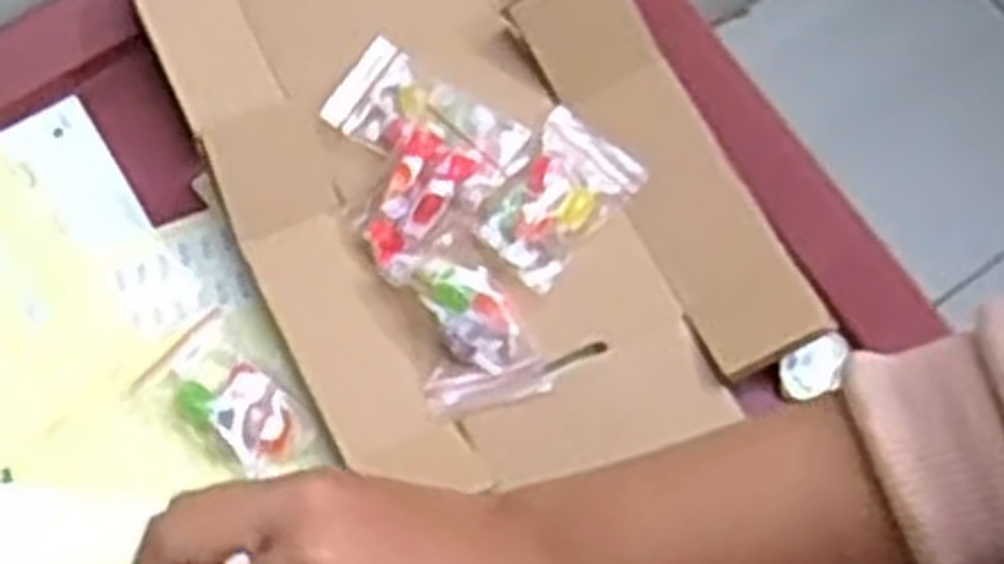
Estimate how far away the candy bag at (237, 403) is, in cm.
59.7
